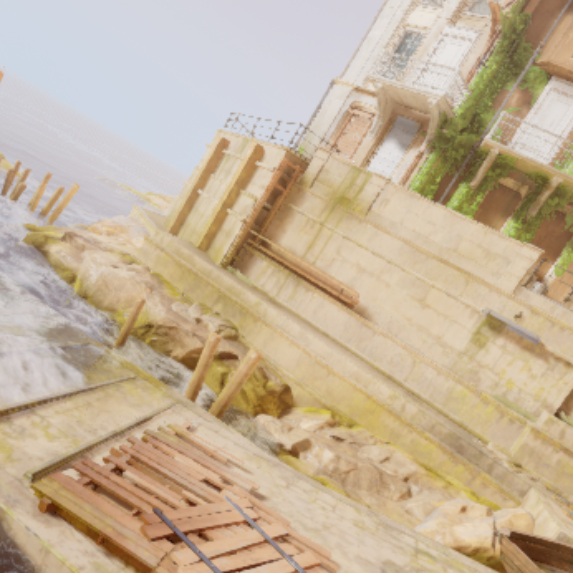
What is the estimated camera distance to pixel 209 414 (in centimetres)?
1348

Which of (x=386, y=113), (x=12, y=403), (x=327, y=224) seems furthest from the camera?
(x=386, y=113)

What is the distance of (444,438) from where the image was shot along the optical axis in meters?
15.5

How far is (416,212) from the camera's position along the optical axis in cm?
1860

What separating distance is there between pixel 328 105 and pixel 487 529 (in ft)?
63.8

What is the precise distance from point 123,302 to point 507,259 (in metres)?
12.3

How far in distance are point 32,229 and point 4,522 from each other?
1617 cm

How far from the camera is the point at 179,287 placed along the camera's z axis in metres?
19.0

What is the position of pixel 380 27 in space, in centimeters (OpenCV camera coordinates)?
(416, -1210, 2548)

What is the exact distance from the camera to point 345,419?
1612 cm

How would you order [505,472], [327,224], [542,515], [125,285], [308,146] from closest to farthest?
[542,515] → [505,472] → [125,285] → [327,224] → [308,146]

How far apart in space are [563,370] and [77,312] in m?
14.8

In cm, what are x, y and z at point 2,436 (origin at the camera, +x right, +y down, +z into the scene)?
(-473, 250, 822)

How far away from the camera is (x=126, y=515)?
758cm

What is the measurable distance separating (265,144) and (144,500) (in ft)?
52.9

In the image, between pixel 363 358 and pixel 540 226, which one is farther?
pixel 540 226

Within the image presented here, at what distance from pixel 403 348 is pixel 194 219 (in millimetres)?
11215

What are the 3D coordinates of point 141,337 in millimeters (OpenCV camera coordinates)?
(-4669, 1606, 16345)

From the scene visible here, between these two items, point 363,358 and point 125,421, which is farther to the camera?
point 363,358

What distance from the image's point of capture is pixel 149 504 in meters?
8.20

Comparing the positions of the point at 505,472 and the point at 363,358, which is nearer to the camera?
the point at 505,472

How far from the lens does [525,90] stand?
22754mm

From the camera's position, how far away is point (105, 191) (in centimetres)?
5514
